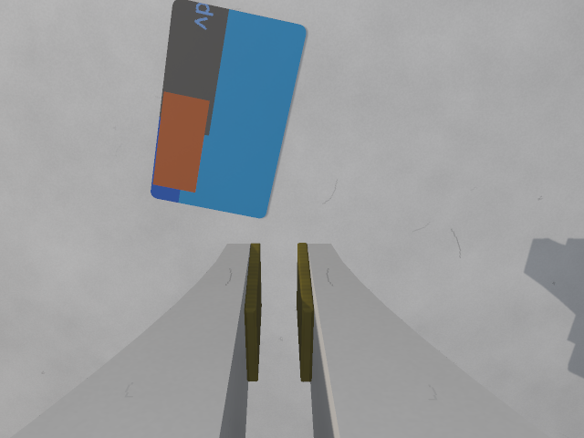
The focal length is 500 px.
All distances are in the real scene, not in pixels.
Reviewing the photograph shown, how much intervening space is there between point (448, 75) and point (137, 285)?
6.80 inches

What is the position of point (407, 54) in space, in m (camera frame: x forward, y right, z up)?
(0.208, 0.047, 0.067)

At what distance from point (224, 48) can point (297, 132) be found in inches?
1.83

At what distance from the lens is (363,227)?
0.783 feet

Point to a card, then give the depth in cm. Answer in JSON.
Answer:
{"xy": [224, 107], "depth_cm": 21.3}

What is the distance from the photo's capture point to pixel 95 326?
25.7 cm

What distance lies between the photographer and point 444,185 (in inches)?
9.10

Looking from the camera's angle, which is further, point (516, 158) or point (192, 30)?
point (516, 158)

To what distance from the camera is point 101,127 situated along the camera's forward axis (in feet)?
0.71

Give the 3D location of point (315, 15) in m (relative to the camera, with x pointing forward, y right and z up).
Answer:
(0.200, 0.009, 0.080)

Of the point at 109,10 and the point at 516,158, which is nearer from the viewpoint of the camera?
the point at 109,10

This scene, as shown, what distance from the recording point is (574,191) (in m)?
0.23

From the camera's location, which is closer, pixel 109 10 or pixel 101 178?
pixel 109 10

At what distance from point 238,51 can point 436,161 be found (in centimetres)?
9.8

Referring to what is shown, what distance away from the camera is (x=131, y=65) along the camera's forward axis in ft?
0.67

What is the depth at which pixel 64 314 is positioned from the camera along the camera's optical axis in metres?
0.25

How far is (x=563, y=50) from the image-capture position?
0.21 metres

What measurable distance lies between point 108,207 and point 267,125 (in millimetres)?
84
